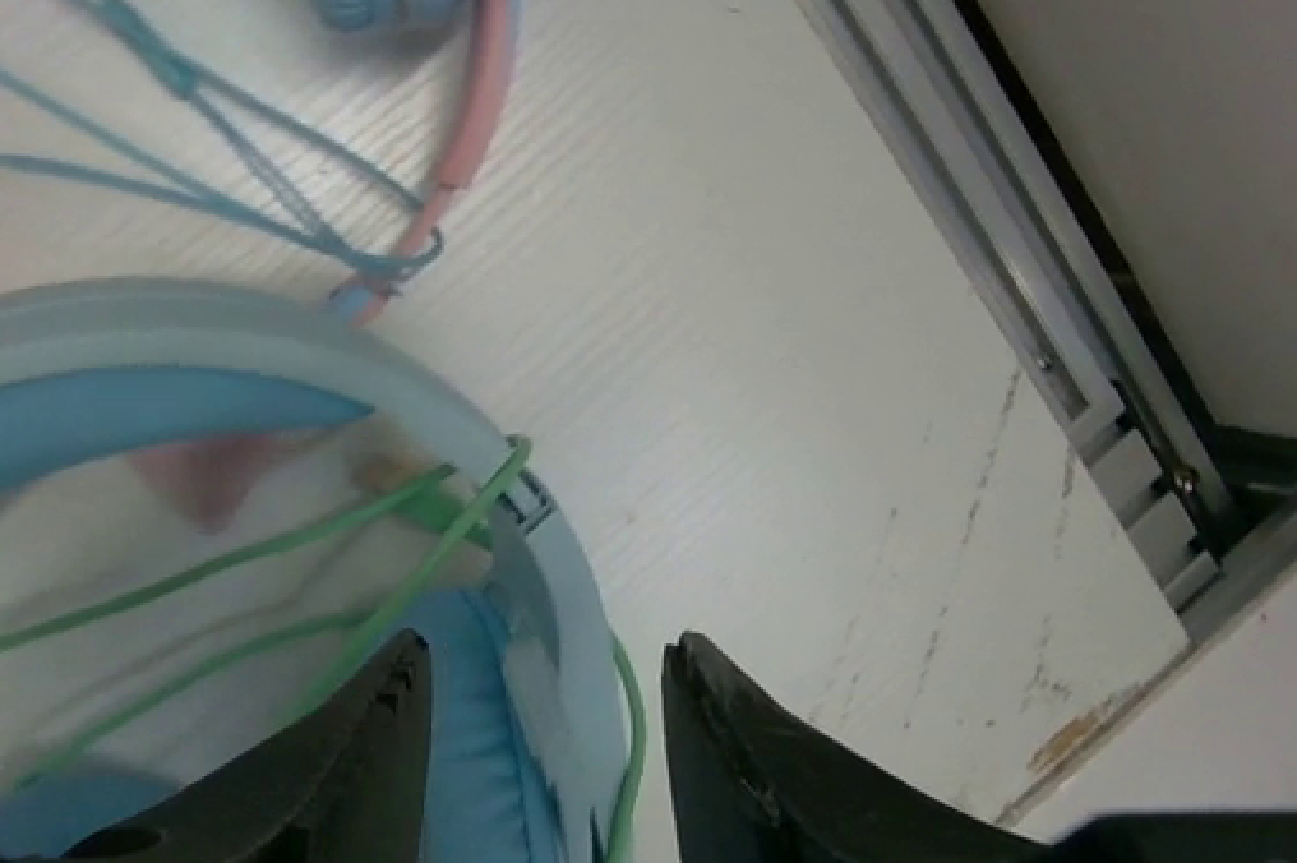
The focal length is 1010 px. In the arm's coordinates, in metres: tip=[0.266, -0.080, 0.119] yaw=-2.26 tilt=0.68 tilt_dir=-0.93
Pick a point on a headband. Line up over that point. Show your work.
Headband: pixel (65, 366)
Spot straight below the gripper: (494, 563)
Error right in the image ≈ -0.070 m
Error up in the image ≈ 0.042 m
Image right, in the arm's axes = (cos(yaw), sin(yaw)) = (cos(-2.26), sin(-2.26)) = (-0.636, -0.772)
Image up, in the arm's axes = (-sin(yaw), cos(yaw)) = (0.772, -0.636)
Move = error right × image right + error up × image up = -0.070 × (-0.636, -0.772) + 0.042 × (0.772, -0.636) = (0.077, 0.027) m
Goal = tip + move = (0.266, -0.080) + (0.077, 0.027) = (0.343, -0.053) m
Distance to move = √(0.077² + 0.027²) = 0.082 m
Already lined up (within 0.02 m)? 0.082 ≥ 0.02, so no
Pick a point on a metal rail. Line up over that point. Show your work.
Metal rail: pixel (1007, 312)
Spot straight below the gripper: (494, 563)
Error right in the image ≈ 0.177 m
Error up in the image ≈ 0.049 m
Image right, in the arm's axes = (cos(yaw), sin(yaw)) = (cos(-2.26), sin(-2.26)) = (-0.636, -0.772)
Image up, in the arm's axes = (-sin(yaw), cos(yaw)) = (0.772, -0.636)
Move = error right × image right + error up × image up = 0.177 × (-0.636, -0.772) + 0.049 × (0.772, -0.636) = (-0.075, -0.168) m
Goal = tip + move = (0.266, -0.080) + (-0.075, -0.168) = (0.191, -0.248) m
Distance to move = √((-0.075)² + (-0.168)²) = 0.184 m
Already lined up (within 0.02 m)? 0.184 ≥ 0.02, so no
